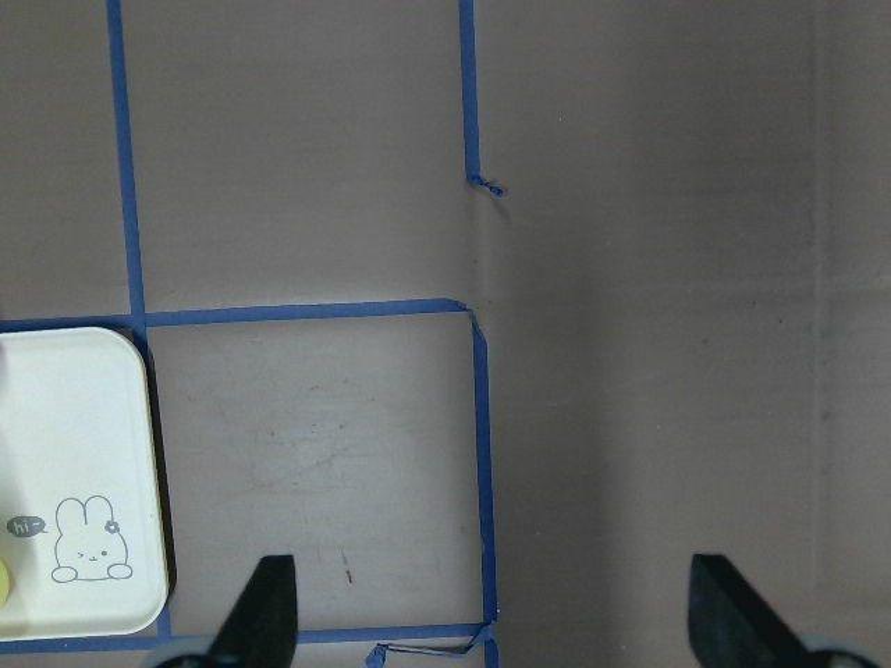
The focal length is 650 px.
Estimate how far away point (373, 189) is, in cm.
44.8
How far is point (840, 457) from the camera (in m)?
0.46
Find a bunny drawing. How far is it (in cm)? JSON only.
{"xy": [87, 542], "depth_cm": 46.7}
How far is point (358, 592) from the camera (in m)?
0.47
